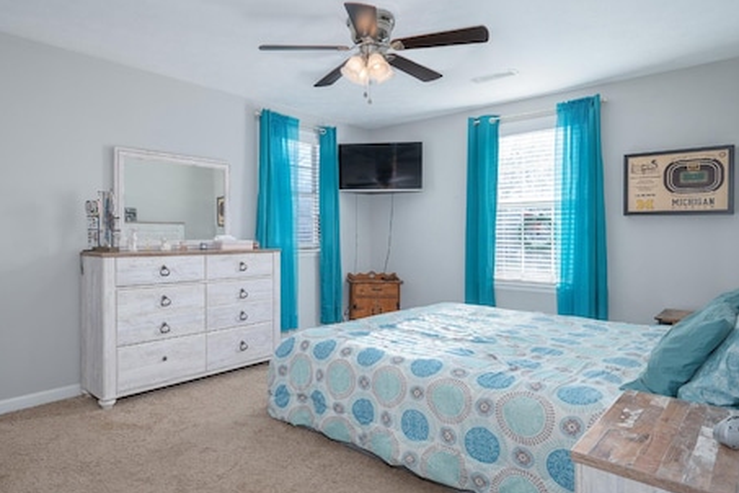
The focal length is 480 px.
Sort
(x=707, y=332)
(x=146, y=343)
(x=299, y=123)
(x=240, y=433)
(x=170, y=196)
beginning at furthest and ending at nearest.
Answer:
(x=299, y=123)
(x=170, y=196)
(x=146, y=343)
(x=240, y=433)
(x=707, y=332)

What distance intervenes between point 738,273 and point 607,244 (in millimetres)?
953

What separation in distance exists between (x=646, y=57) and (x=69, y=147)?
442 centimetres

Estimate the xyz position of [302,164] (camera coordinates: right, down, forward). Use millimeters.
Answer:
(-758, -906, 5389)

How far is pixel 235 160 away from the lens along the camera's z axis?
4.62m

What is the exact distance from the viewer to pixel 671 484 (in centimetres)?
102

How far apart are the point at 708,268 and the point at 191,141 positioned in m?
4.46

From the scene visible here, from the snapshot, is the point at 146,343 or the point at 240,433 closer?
the point at 240,433

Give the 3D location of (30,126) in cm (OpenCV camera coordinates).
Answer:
(-237, -83, 330)

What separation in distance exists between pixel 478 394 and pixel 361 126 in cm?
450

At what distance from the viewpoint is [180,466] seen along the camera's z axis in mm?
2354

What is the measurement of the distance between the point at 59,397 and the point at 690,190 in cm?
517

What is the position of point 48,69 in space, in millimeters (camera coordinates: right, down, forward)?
(-2294, -1253, 3405)

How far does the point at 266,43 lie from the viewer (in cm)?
345

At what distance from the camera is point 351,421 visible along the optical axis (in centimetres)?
250

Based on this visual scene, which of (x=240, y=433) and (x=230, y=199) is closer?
(x=240, y=433)

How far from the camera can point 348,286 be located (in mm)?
5743

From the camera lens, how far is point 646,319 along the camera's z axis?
167 inches

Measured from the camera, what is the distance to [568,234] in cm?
455

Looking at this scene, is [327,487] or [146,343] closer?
[327,487]

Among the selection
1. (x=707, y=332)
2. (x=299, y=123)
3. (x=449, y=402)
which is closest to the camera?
(x=707, y=332)

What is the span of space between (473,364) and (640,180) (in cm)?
292

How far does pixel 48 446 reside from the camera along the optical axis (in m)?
2.56
